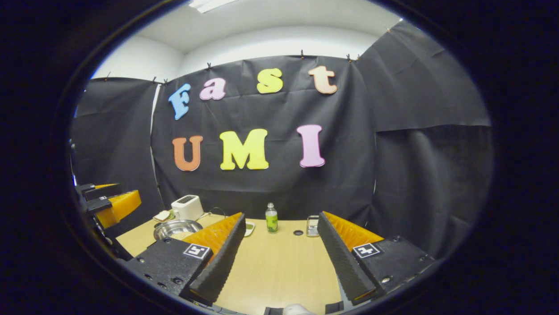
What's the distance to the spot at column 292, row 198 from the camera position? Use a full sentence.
The depth at the spot at column 292, row 198 is 94 centimetres.
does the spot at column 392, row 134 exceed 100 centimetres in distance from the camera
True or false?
False
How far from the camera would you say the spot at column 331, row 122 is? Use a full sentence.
The distance between the lens and the spot at column 331, row 122 is 87 centimetres.
